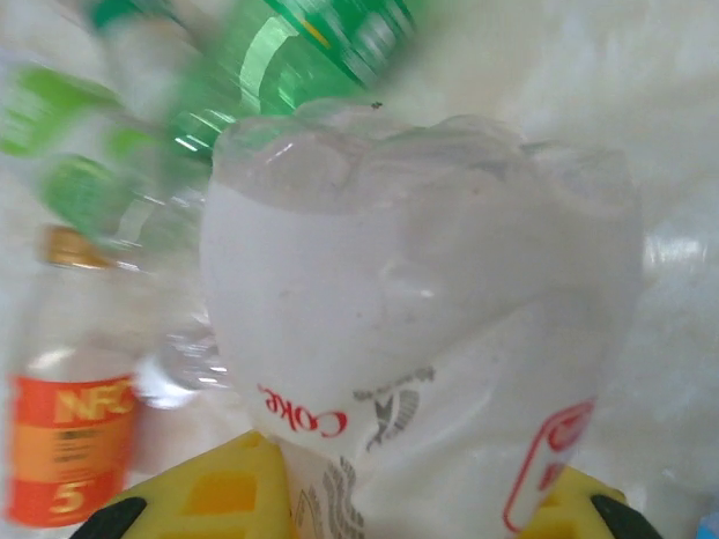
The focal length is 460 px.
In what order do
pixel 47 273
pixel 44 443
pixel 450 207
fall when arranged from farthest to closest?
pixel 47 273 → pixel 44 443 → pixel 450 207

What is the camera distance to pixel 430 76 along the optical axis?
7.92 inches

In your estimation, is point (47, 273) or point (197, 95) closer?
point (197, 95)

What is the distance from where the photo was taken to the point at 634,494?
188 mm

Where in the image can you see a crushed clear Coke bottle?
(425, 307)

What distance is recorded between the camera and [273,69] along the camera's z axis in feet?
0.54

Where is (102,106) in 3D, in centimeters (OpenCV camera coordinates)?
(-11.4, -7.2, 20.0)

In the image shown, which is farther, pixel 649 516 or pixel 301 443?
pixel 649 516

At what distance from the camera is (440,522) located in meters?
0.06

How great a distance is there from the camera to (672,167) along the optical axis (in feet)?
0.57

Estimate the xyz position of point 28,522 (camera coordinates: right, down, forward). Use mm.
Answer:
(-163, 124, 219)

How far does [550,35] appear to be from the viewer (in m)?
0.18

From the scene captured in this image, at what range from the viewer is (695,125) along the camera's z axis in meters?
0.17

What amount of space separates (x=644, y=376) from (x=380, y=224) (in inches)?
6.87

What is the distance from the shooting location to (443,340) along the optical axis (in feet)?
0.19

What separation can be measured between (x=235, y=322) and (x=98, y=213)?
0.16 m

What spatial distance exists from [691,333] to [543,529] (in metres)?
0.16

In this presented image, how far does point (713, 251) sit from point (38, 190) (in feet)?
0.95
